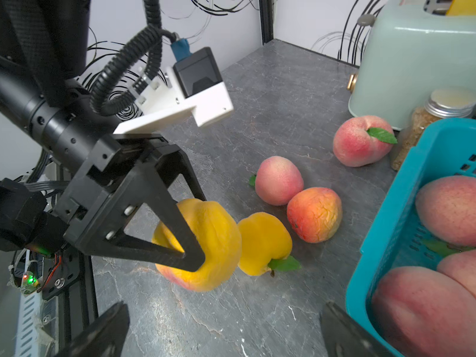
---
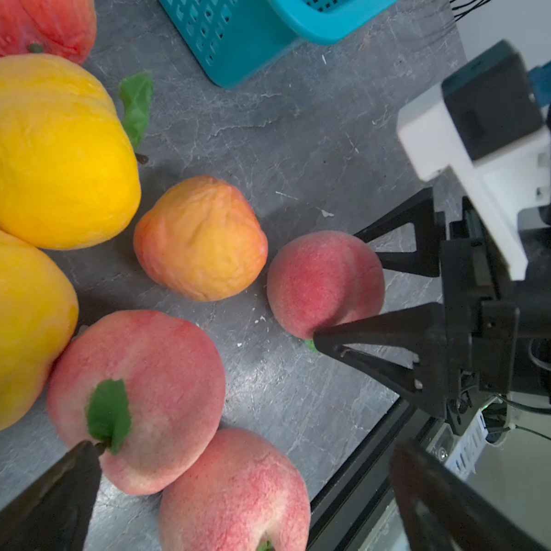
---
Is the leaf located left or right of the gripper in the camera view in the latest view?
left
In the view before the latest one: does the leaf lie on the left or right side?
right
